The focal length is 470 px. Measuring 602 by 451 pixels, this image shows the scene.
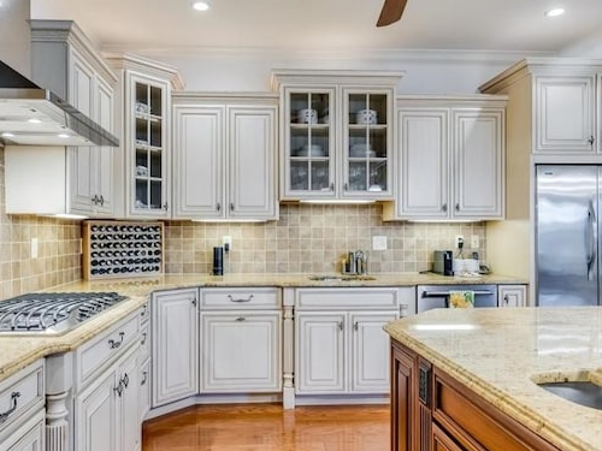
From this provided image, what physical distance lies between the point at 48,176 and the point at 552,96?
3.44 metres

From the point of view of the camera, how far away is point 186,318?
322 cm

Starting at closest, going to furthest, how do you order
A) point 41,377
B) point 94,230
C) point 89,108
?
point 41,377 → point 89,108 → point 94,230

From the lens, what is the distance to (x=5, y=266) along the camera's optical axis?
91.5 inches

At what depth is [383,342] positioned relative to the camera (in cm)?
342

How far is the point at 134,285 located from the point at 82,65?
1394 millimetres

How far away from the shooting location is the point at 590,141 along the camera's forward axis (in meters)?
3.61

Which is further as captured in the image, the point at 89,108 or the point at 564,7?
the point at 564,7

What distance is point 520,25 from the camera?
3.68m

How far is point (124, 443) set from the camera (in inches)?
84.7

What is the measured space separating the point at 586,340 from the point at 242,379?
2321 millimetres

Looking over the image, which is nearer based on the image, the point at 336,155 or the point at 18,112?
the point at 18,112

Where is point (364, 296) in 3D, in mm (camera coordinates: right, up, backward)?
(445, -506, -3406)

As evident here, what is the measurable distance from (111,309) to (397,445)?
4.42 feet

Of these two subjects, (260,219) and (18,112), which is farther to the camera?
(260,219)

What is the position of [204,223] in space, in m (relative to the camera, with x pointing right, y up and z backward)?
(-0.80, 0.02, -3.88)

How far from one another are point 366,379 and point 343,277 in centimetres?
78

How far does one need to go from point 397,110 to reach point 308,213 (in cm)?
109

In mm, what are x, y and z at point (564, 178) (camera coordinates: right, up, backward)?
(1899, 339, -3564)

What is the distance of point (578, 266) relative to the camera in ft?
11.6

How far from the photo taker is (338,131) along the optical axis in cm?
367

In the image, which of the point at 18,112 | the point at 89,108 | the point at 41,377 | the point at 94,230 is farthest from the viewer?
the point at 94,230

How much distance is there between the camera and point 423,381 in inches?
63.1
